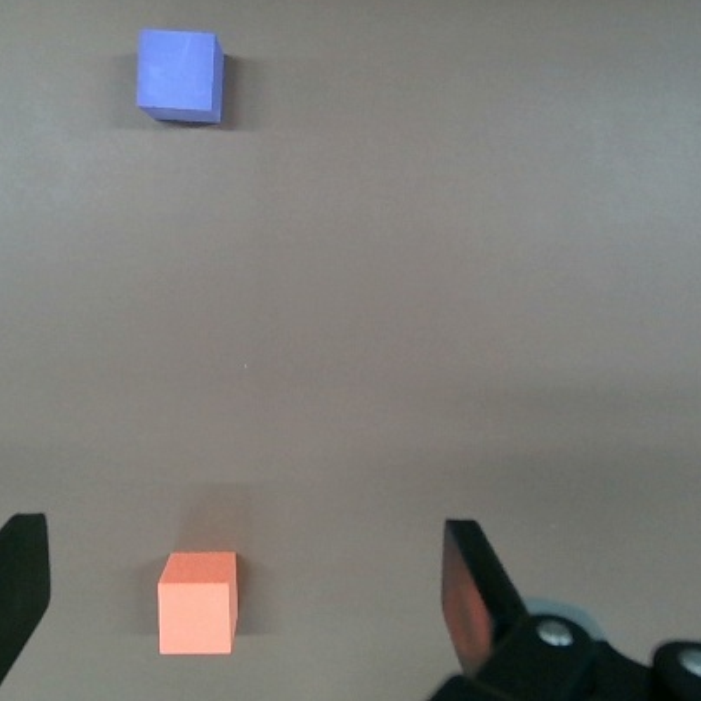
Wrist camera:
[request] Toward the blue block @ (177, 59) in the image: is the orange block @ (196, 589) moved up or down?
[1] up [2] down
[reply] 1
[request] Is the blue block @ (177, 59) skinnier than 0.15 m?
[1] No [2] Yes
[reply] 2
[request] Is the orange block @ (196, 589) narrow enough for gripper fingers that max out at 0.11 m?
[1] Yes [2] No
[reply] 1
